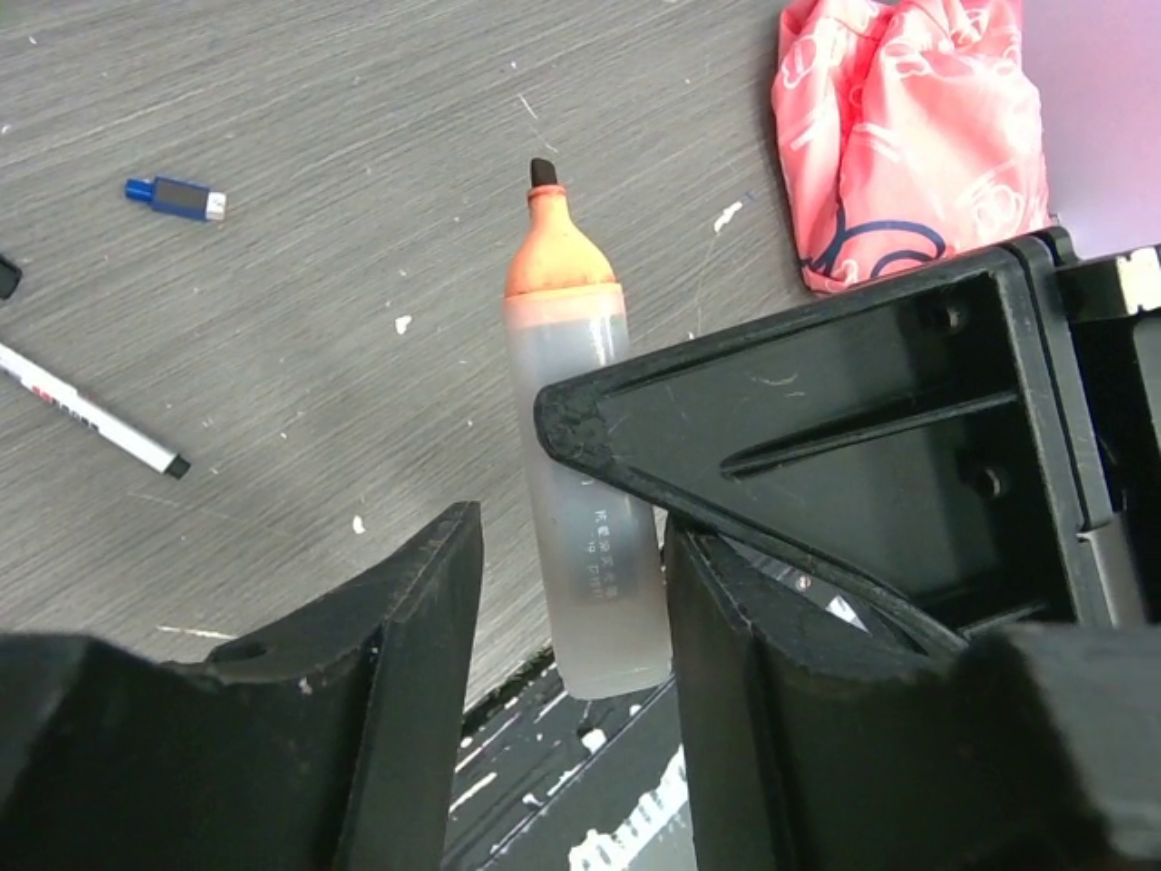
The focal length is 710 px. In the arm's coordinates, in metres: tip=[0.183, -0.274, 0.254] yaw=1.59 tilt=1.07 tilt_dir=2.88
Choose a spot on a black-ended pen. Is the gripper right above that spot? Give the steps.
Black-ended pen: at (33, 380)
Where the gripper would land: (570, 519)
Gap right in the image ≈ -0.139 m
Gap up in the image ≈ 0.057 m
Image right, in the arm's axes = (cos(yaw), sin(yaw)) = (cos(1.59), sin(1.59)) = (-0.019, 1.000)
Image up, in the arm's axes = (-sin(yaw), cos(yaw)) = (-1.000, -0.019)
Move = gap right * image right + gap up * image up = -0.139 * (-0.019, 1.000) + 0.057 * (-1.000, -0.019) = (-0.054, -0.140) m
Goal = tip + move = (0.183, -0.274) + (-0.054, -0.140) = (0.129, -0.414) m
Length of the move = sqrt((-0.054)^2 + (-0.140)^2) = 0.150 m
Lined up (within 0.02 m)? 0.150 >= 0.02, so no
